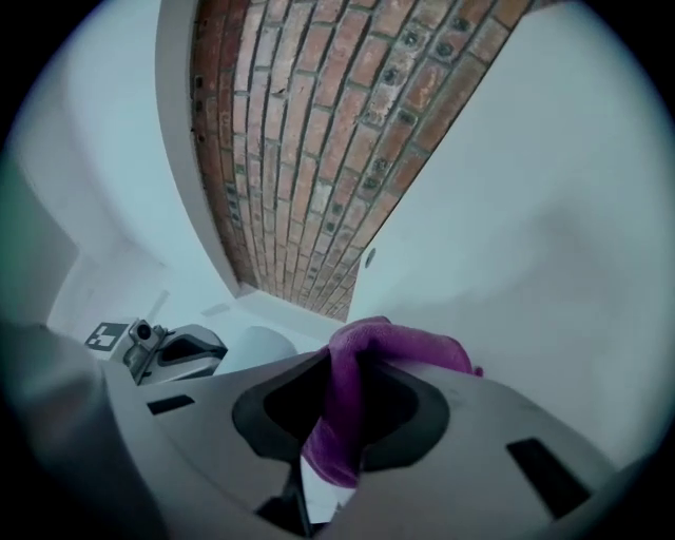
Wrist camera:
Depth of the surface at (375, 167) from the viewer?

around 34.6 centimetres

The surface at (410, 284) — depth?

around 22.7 centimetres

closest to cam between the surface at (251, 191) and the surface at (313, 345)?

the surface at (251, 191)

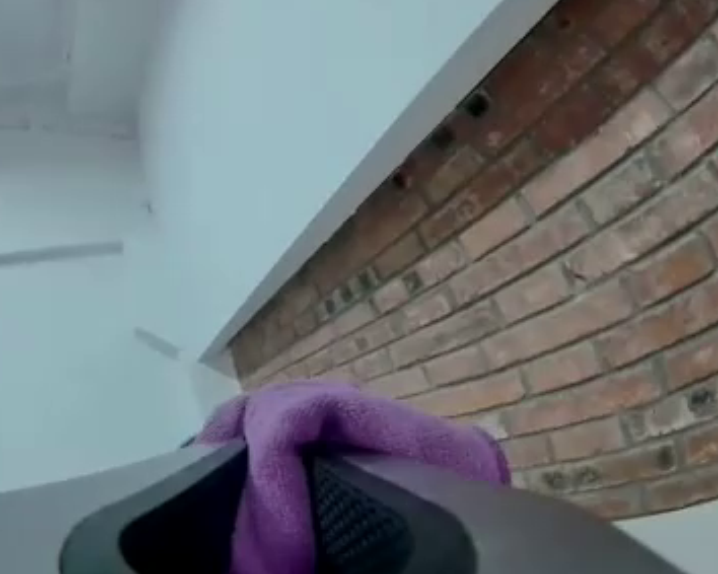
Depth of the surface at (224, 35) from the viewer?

around 67.1 centimetres

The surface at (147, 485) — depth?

around 5.5 centimetres

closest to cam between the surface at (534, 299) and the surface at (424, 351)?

the surface at (534, 299)

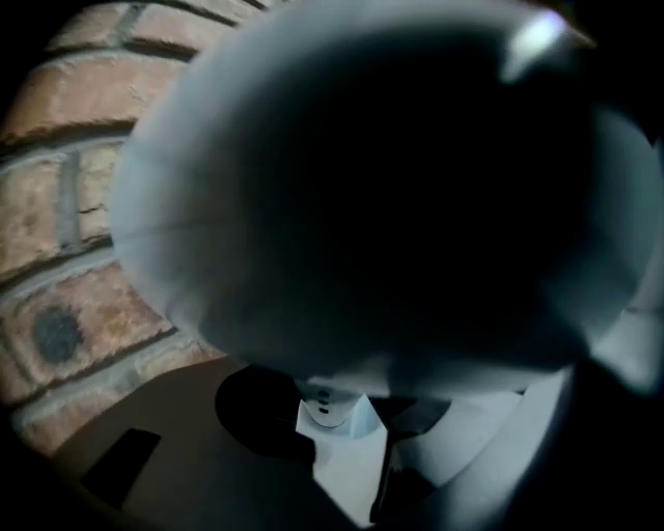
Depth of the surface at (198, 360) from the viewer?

around 7.7 centimetres

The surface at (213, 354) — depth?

around 8.9 centimetres

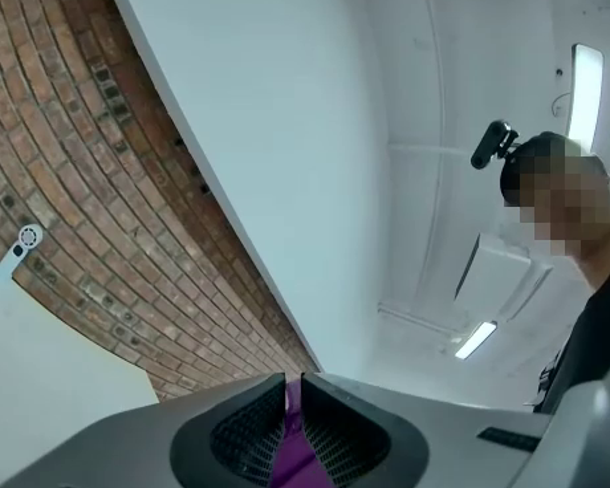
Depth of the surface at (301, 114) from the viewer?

around 83.4 centimetres

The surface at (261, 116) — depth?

around 68.2 centimetres

